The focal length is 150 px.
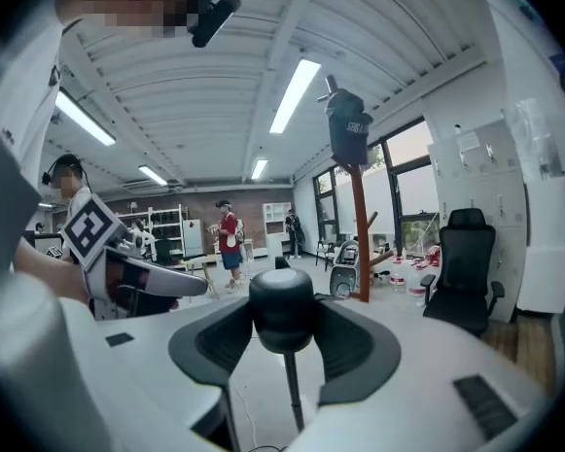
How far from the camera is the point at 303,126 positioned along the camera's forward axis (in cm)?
243.0

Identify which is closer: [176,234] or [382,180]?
[382,180]

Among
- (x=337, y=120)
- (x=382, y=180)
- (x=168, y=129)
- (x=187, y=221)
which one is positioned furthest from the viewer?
(x=187, y=221)

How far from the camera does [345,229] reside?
3.627 meters

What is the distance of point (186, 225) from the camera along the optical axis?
13.285 feet

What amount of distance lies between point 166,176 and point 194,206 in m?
1.334

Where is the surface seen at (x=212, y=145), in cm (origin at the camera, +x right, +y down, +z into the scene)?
(-145.9, -167.3, 265.7)

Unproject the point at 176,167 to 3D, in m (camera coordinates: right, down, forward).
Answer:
(-2.843, -1.549, 3.284)

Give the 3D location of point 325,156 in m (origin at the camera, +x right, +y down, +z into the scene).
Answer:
(1.074, -1.755, 3.395)

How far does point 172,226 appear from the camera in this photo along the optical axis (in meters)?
4.071

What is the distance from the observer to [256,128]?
2.096 m

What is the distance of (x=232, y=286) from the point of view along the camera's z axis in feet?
8.723

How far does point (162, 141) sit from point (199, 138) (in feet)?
2.437

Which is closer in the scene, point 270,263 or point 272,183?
point 270,263

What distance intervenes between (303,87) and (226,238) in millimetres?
2501

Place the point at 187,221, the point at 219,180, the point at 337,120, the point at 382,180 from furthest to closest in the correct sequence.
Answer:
the point at 219,180
the point at 187,221
the point at 382,180
the point at 337,120

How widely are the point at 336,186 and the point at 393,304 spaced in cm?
305.0

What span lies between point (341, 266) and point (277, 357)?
122.8 centimetres

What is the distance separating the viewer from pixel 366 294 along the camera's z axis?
408 millimetres

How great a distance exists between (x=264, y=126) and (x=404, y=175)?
2597 mm

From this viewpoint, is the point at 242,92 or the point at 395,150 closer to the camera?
the point at 242,92

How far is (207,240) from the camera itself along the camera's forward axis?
4665 millimetres

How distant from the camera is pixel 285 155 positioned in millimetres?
3543
